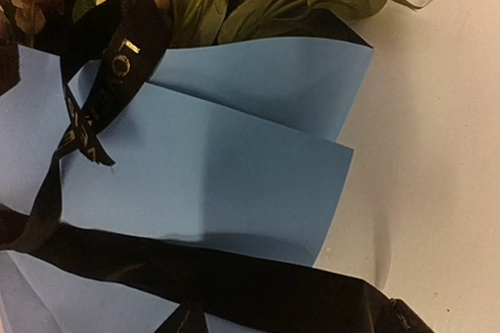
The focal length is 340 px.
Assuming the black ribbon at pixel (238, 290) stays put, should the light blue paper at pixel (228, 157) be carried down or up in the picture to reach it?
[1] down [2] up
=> 1
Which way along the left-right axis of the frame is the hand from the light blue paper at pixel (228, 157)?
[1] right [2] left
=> 1
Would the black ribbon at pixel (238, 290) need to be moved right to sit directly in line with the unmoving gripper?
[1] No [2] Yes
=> 2
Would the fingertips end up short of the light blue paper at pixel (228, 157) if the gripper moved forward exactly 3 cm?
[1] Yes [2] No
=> 1
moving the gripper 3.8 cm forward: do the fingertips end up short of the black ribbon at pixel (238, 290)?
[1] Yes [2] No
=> 2
